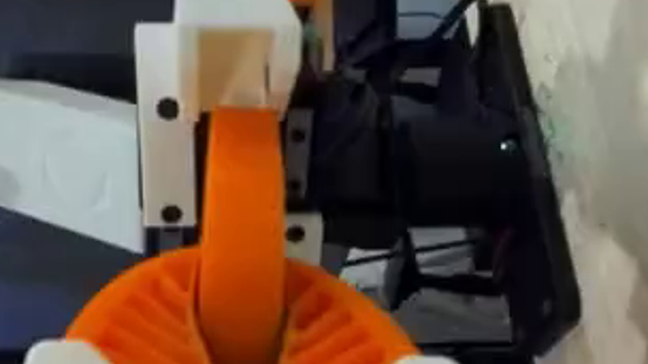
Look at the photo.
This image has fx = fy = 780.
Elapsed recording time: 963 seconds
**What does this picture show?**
It shows a blurry close view of orange and white gripper parts in front of black equipment with cables, beside a pale, patchy wall.

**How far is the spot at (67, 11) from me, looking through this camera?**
Estimated at 240.9 cm.

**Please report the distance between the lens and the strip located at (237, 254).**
I'd estimate 13.9 cm.

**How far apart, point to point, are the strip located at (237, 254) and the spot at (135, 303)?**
About 2.1 cm, straight-line.

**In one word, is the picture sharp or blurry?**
Blurry

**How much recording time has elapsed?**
The elapsed recording time is 963 seconds.

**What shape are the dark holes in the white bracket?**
Small and round

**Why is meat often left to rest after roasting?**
Resting helps the meat keep more of its juices when it is cut.

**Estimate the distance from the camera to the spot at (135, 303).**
It's roughly 13.9 cm from the lens.

